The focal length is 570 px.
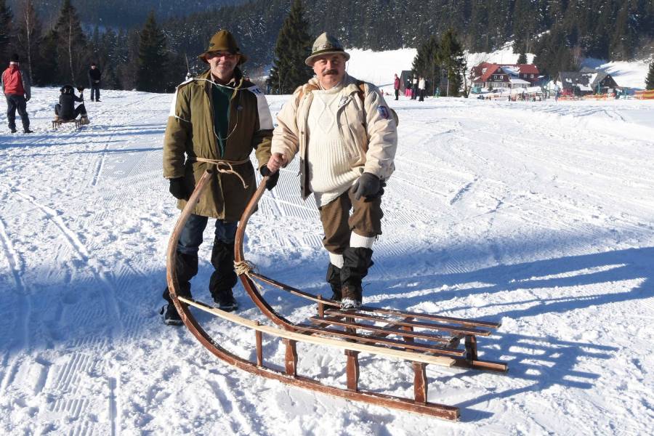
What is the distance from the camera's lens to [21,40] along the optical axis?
4616 centimetres

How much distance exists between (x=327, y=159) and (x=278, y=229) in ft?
8.42

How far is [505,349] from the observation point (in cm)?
337

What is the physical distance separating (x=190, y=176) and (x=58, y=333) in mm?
1289

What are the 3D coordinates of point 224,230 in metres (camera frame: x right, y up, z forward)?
(-0.71, -0.09, 3.93)

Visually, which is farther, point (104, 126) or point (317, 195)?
point (104, 126)

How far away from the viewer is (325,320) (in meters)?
3.22

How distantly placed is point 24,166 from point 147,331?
6973mm

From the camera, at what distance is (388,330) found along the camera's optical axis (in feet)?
10.1

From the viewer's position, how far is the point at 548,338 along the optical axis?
11.5 feet

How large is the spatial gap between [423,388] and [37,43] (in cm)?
5180

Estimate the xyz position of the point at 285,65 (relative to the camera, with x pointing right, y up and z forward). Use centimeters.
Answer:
(-371, 1382, 5112)

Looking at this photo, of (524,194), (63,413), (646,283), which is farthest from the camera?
(524,194)

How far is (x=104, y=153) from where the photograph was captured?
413 inches

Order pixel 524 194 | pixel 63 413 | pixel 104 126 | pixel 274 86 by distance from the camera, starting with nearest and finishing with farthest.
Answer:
pixel 63 413 < pixel 524 194 < pixel 104 126 < pixel 274 86

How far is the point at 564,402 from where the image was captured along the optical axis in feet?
9.17

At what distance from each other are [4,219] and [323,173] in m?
4.33

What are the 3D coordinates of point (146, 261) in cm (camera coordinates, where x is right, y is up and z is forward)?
(-158, -38, 495)

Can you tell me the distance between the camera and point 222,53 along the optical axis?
3508mm

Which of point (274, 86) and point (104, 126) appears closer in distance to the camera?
point (104, 126)

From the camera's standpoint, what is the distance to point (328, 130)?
3438mm

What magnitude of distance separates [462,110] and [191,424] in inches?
688
